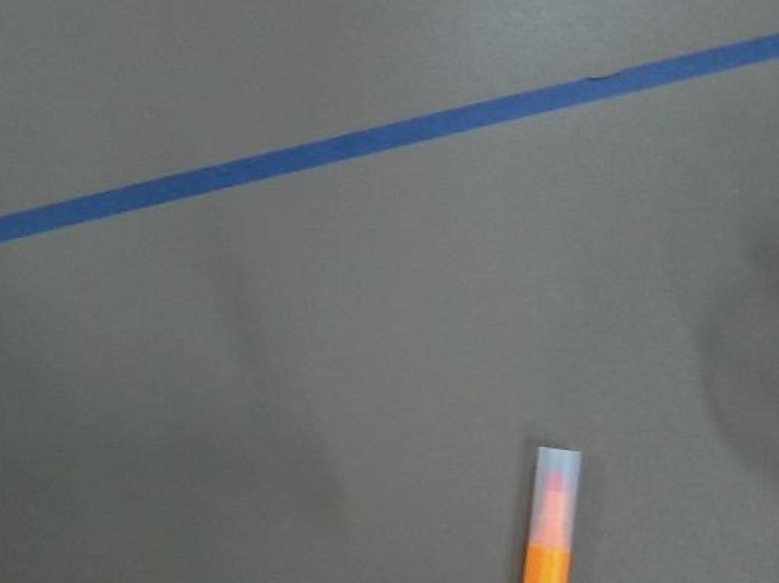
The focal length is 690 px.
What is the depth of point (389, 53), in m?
0.282
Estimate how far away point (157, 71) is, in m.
0.279
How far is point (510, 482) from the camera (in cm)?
26.6
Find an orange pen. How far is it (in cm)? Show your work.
Position in the image: (556, 471)
Edges: (524, 569), (568, 573)
Span in the image = √((568 − 524)² + (573 − 569)²) = 44 px
Real span ≈ 1.6 cm
Distance = focal length × real span / span in the image = 690 × 1.6 / 44 = 25.1 cm
